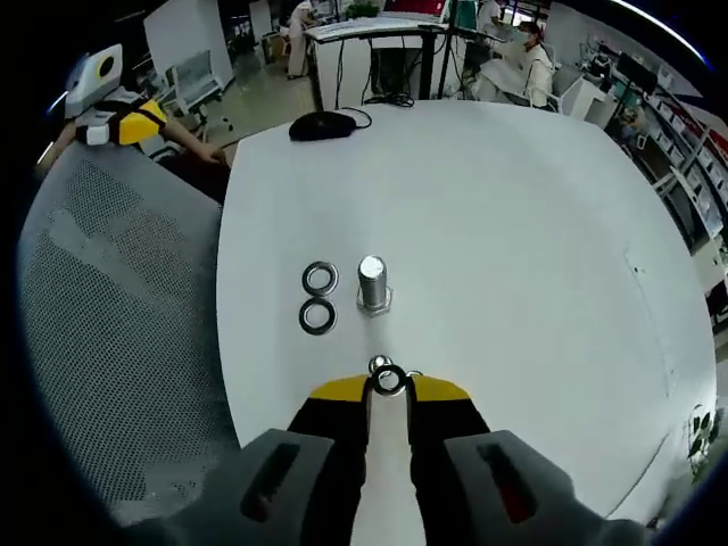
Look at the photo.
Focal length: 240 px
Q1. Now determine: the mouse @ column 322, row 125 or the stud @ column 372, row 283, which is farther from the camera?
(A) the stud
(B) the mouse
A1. B

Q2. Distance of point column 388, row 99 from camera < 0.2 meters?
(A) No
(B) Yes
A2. A

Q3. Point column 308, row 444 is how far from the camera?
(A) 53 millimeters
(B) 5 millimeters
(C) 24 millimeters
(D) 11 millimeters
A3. A

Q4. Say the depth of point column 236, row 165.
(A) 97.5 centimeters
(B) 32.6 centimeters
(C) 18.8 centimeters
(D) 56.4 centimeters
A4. B

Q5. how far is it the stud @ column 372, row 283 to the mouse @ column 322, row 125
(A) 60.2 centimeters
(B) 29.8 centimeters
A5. B

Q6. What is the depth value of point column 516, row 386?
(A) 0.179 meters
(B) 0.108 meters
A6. A

